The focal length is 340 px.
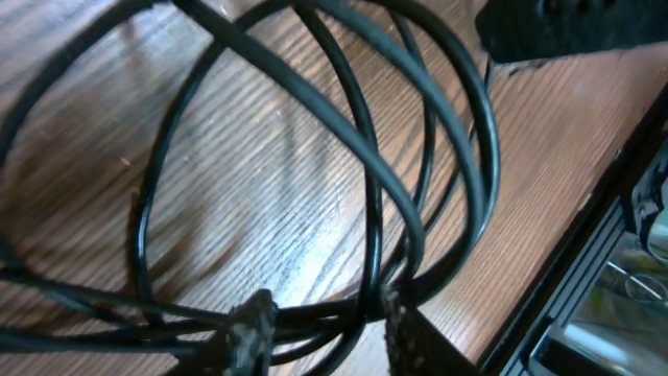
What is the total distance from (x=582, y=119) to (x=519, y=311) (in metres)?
0.170

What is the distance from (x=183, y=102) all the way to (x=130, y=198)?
0.040 metres

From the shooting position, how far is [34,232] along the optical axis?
110mm

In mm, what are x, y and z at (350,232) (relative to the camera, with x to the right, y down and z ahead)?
(8, 23, 178)

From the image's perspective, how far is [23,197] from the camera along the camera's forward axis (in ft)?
0.348

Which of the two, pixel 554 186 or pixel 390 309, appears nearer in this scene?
pixel 390 309

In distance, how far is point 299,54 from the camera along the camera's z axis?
143 millimetres

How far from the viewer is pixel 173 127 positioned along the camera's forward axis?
0.404ft

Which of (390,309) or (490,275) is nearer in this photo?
(390,309)

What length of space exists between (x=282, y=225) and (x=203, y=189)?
0.129 feet

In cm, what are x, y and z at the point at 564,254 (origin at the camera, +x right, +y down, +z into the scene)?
(20.3, 5.8, 29.8)

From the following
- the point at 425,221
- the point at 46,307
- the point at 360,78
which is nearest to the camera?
the point at 46,307

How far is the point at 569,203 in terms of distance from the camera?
0.301 meters

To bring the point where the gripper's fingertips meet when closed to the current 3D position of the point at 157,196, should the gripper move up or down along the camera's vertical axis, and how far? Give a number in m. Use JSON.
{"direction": "up", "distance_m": 0.031}

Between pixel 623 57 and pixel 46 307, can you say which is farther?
pixel 623 57

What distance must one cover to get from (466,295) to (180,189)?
0.688 ft

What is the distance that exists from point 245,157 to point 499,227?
7.77 inches

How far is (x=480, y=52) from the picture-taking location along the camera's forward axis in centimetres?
19.9

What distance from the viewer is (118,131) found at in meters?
0.116

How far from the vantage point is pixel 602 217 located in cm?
29.9

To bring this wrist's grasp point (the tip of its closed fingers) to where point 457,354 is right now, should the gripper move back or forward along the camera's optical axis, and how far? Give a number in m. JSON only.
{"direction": "back", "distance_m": 0.034}

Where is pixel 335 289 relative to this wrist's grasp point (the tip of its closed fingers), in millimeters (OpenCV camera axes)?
(1, 20, 86)

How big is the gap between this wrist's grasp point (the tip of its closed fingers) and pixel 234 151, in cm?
7.6

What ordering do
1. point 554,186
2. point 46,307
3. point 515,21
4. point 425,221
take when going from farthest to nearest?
1. point 554,186
2. point 425,221
3. point 46,307
4. point 515,21

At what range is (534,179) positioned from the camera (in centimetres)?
26.2

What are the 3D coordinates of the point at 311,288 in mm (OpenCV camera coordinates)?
(-12, 51, 173)

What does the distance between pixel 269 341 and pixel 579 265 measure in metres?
0.312
